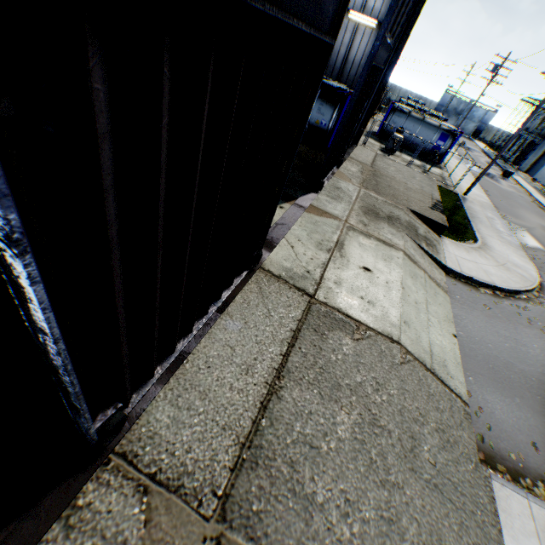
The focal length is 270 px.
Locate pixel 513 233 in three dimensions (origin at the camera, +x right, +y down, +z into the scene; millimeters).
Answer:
(15670, -2524, 17750)

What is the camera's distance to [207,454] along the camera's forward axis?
3633 millimetres

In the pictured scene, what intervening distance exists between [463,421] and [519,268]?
1104 cm

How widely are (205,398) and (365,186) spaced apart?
41.4 ft

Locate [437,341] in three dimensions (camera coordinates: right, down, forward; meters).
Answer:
(4.43, 1.87, 7.32)

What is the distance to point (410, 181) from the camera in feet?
54.7

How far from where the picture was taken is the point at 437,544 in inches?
151

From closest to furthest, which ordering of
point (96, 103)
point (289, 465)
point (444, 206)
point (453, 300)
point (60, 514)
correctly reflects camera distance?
point (96, 103), point (60, 514), point (289, 465), point (453, 300), point (444, 206)

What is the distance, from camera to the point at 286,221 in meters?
8.57

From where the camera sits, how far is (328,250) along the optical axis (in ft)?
26.8

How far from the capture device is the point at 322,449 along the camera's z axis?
4109mm

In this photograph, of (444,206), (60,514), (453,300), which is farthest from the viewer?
(444,206)

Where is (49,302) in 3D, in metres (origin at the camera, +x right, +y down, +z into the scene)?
(-1.36, 0.18, 1.66)

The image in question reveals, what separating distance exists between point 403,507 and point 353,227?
7.79 m

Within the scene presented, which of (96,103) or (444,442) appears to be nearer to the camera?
(96,103)

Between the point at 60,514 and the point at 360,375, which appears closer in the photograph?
the point at 60,514

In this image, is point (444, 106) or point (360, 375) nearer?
point (360, 375)

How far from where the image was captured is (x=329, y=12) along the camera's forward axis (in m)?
3.47

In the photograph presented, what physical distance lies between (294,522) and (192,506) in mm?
1284

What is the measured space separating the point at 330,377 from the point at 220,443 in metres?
2.25

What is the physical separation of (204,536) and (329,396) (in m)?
2.57

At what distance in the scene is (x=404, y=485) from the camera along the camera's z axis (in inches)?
162

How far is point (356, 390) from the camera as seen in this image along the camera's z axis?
5.02 m
